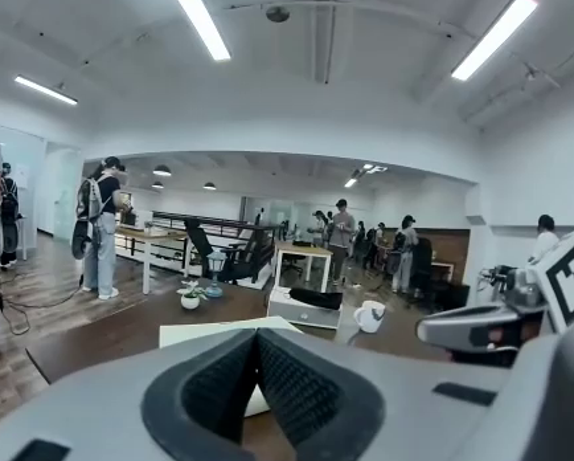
From where the picture was taken, the spot at 93,154 is about 316 cm away.
The photo places the spot at 411,192 at a depth of 475 cm.
Of the spot at 421,123 and the spot at 87,360, nearest the camera position is the spot at 87,360.
In the comparison between the spot at 390,151 and the spot at 367,188, the closer to the camera is the spot at 390,151.
The z-distance from the camera to the spot at 285,122 is 284 cm.
The 3D distance between the spot at 411,192 and the spot at 87,360 comes to 588 cm.
The distance of the spot at 93,154 from the spot at 285,122 is about 448 cm.
